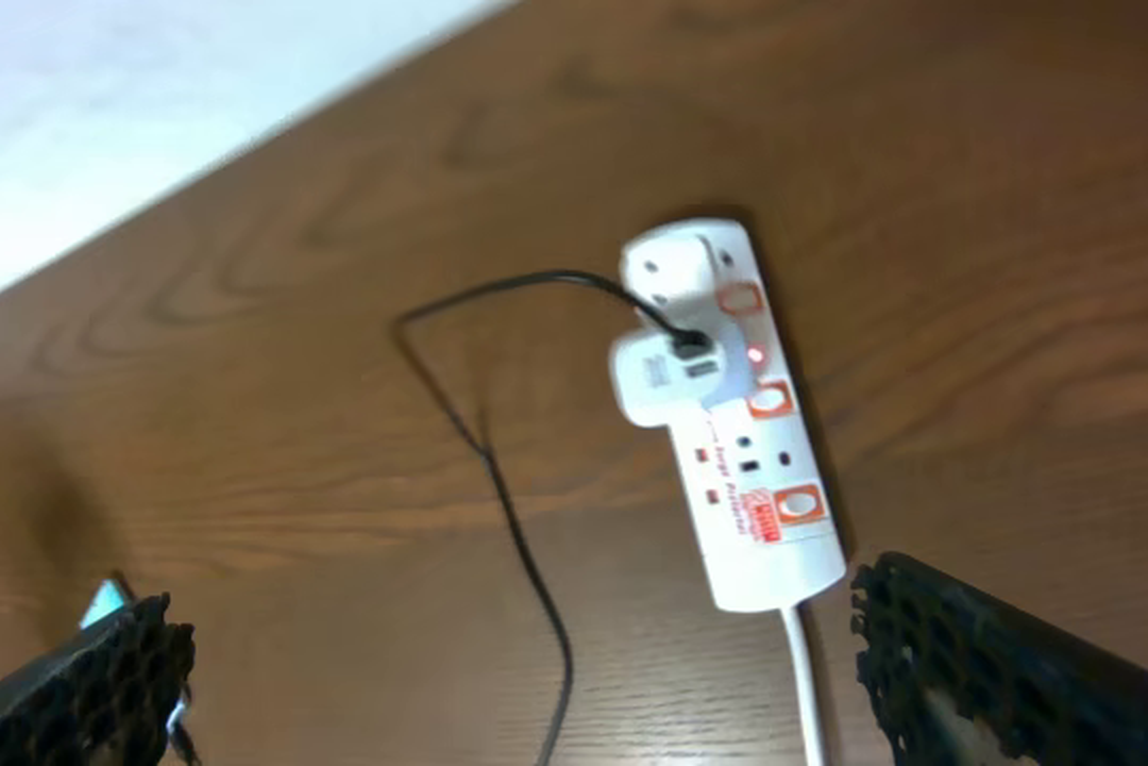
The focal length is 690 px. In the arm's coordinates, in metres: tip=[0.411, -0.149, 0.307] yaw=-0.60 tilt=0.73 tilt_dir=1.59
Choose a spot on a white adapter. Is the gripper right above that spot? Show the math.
White adapter: pixel (717, 394)
Where the gripper would land: (760, 524)
Error right in the picture ~ -0.012 m
Error up in the picture ~ 0.063 m
Picture right, in the arm's axes = (cos(yaw), sin(yaw)) = (cos(-0.60), sin(-0.60)) = (0.825, -0.565)
Picture up, in the arm's axes = (-sin(yaw), cos(yaw)) = (0.565, 0.825)
Move = error right * picture right + error up * picture up = -0.012 * (0.825, -0.565) + 0.063 * (0.565, 0.825) = (0.026, 0.059) m
Target = tip + move = (0.411, -0.149) + (0.026, 0.059) = (0.437, -0.090) m
Length of the move = sqrt(0.026**2 + 0.059**2) = 0.064 m
Lined up (within 0.02 m)? 0.064 >= 0.02, so no
